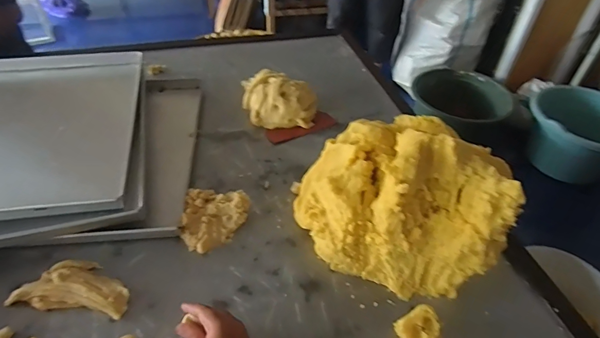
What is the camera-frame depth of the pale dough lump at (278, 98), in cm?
95.4
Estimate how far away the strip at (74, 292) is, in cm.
60.5
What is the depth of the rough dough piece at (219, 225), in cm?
69.7
